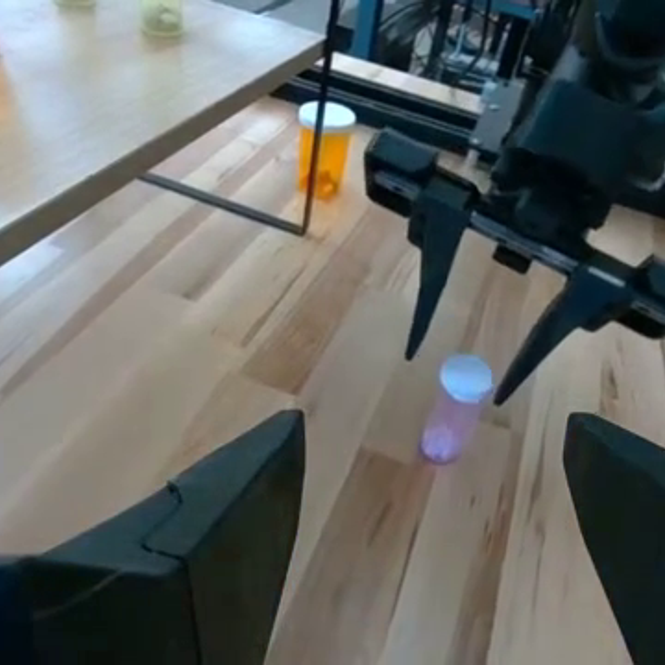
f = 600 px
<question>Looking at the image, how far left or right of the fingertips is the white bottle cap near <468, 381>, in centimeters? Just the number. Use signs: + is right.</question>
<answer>2.6</answer>
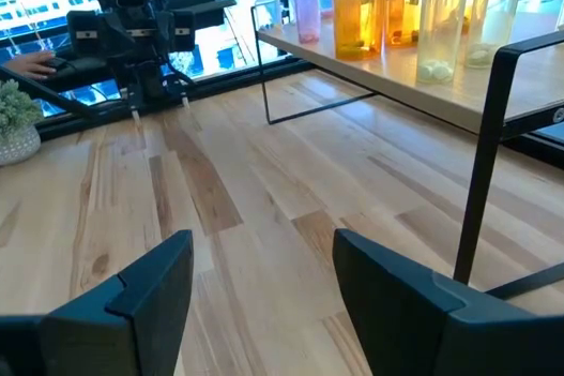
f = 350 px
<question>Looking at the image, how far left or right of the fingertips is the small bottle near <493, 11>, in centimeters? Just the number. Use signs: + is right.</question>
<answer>17.1</answer>
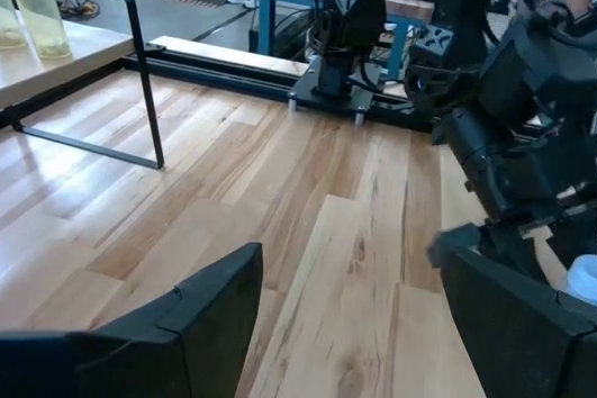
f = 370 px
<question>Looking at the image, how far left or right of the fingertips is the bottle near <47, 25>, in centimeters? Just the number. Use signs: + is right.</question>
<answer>-21.9</answer>
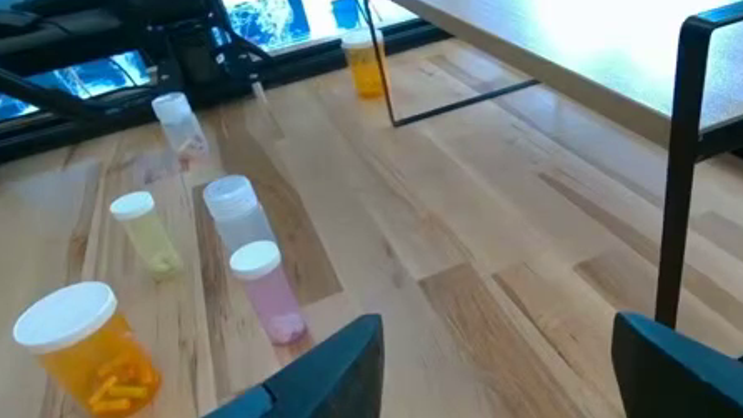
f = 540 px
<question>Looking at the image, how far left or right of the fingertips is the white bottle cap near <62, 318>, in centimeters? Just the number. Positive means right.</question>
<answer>-20.5</answer>
